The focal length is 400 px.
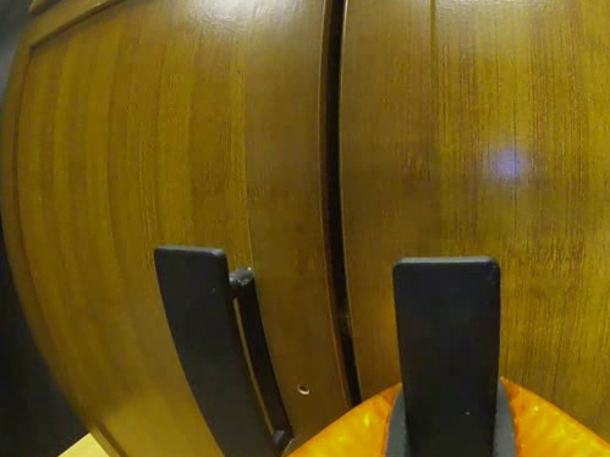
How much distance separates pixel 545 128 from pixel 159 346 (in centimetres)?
22.9

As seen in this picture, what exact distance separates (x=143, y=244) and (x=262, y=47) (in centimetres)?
12.2

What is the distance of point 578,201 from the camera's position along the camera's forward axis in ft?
0.373

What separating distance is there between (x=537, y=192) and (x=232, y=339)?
12.3cm

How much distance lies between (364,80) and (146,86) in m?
0.117

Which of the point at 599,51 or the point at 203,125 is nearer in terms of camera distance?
the point at 599,51

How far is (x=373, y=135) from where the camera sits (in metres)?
0.137

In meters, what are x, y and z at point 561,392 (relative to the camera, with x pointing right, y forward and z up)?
(0.105, 0.130, -0.086)

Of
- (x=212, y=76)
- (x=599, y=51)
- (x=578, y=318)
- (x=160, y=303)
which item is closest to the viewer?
(x=599, y=51)

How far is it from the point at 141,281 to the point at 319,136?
0.134 metres

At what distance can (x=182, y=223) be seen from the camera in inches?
7.11

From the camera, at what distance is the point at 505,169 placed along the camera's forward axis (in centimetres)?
12.3

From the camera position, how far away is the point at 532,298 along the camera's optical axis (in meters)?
0.128

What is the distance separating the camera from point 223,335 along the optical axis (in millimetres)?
131

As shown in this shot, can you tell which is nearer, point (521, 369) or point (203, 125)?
point (521, 369)

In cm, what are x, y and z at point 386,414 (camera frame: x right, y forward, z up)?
(2.2, 11.4, -7.0)

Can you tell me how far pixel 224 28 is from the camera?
0.512 feet

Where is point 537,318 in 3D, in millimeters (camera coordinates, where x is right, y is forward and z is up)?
(88, 128, -42)

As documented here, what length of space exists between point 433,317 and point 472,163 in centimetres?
6.4

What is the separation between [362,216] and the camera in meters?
0.145

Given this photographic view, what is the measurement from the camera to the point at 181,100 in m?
0.170

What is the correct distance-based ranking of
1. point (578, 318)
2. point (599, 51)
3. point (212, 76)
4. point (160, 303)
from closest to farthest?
point (599, 51)
point (578, 318)
point (212, 76)
point (160, 303)

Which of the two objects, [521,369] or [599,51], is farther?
[521,369]
